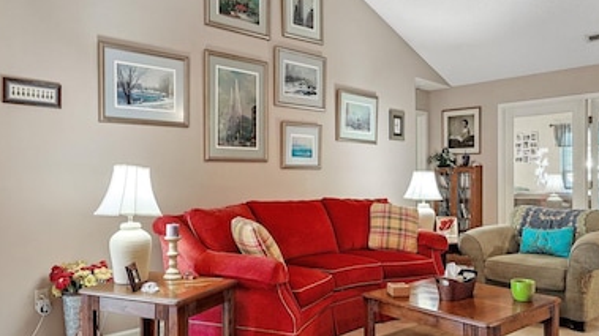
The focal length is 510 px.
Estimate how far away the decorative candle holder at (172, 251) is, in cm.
279.5
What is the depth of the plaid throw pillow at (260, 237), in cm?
322.7
